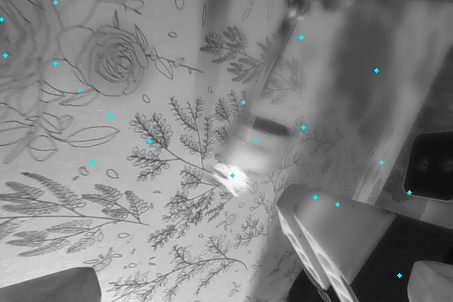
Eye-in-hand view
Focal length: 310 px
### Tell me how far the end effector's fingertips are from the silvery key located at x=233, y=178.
~11.9 cm.

